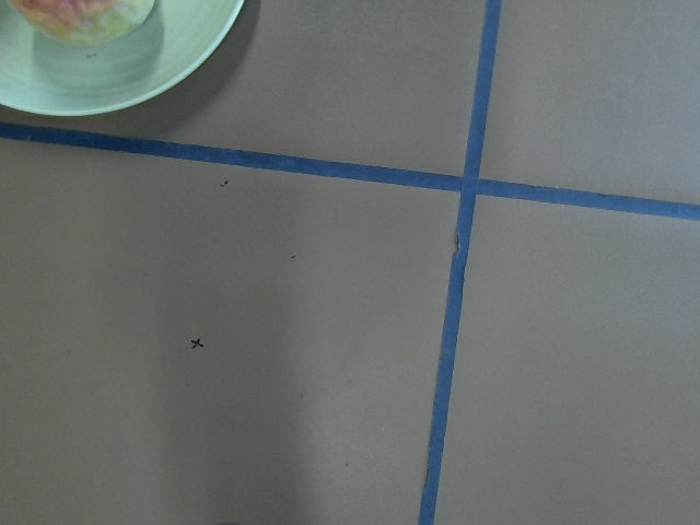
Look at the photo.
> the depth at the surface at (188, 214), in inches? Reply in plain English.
The surface at (188, 214) appears at a camera distance of 13.0 inches.
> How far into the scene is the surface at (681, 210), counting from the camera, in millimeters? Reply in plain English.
The range from the camera to the surface at (681, 210) is 335 millimeters.
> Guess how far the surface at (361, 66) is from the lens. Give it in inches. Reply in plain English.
Looking through the camera, the surface at (361, 66) is about 12.9 inches away.
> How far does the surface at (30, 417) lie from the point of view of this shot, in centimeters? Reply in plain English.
The surface at (30, 417) appears at a camera distance of 33.6 centimeters.
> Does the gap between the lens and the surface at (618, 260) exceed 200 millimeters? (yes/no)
yes
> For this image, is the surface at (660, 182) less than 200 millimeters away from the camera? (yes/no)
no
